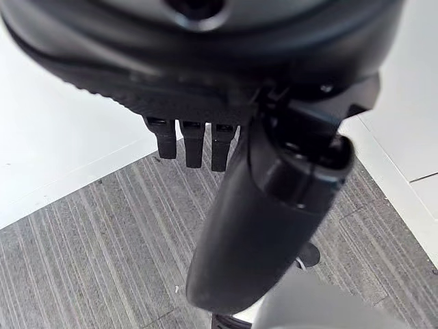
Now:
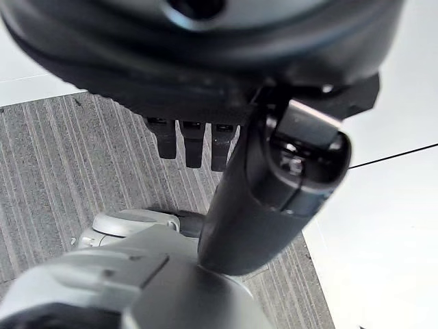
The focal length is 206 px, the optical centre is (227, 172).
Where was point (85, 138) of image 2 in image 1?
[169, 189]
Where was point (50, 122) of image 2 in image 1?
[139, 182]
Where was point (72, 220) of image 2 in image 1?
[172, 268]
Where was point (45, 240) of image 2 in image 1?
[153, 292]
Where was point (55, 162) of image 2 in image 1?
[149, 217]
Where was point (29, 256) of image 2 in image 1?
[143, 310]
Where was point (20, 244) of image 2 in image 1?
[134, 299]
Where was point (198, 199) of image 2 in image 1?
hidden
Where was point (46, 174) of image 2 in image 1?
[144, 229]
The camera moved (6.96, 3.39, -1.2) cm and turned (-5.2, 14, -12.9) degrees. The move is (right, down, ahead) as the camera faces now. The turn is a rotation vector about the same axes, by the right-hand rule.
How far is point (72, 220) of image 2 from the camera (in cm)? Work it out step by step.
Match in image 1: (172, 268)
Lens distortion: small
Without the rotation = (172, 268) rotated by (5.2, -14, 12.9) degrees = (96, 234)
Parallax in x = 96 − 72 = 24 px
Pixels from centre = 96 − 227 = -131 px
Depth = (focal length × move right − pixels from centre × move ahead) / parallax = (206 × 6.96 − (-131) × (-1.2)) / 24 = (1433.76 − 157.2) / 24 = 1276.56 / 24 = 53.2 cm
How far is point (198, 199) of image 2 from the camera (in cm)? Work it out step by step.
Match in image 1: hidden, so can't triangulate
Depth ≈ 64.0 cm
